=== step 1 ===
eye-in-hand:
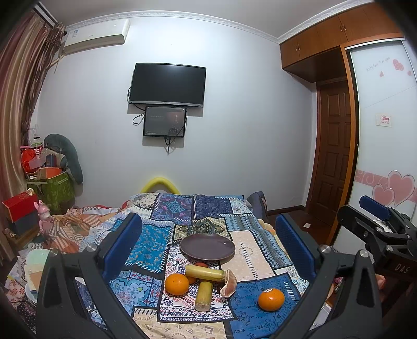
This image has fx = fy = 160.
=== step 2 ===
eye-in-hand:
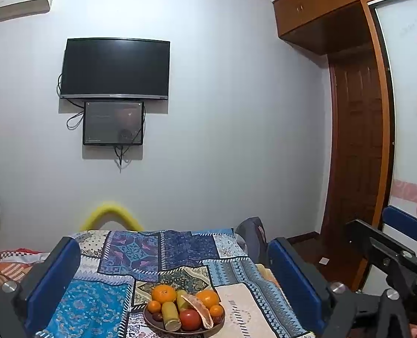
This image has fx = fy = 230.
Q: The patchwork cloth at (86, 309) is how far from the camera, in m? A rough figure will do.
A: 0.4 m
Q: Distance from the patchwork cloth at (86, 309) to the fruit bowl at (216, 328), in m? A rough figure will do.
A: 0.3 m
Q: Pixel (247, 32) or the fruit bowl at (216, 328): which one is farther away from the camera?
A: Pixel (247, 32)
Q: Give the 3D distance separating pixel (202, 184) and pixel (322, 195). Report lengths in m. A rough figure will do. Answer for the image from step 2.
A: 1.4 m
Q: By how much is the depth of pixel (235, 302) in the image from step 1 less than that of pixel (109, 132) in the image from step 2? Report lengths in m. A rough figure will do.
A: 1.0 m
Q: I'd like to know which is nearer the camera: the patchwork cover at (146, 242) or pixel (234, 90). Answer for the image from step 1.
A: The patchwork cover at (146, 242)
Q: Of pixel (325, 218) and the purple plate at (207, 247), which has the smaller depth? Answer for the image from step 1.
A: The purple plate at (207, 247)
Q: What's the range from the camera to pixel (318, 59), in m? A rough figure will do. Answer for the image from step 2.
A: 2.1 m
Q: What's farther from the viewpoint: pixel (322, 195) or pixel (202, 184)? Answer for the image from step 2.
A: Pixel (322, 195)
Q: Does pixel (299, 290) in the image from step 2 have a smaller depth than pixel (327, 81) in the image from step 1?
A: Yes
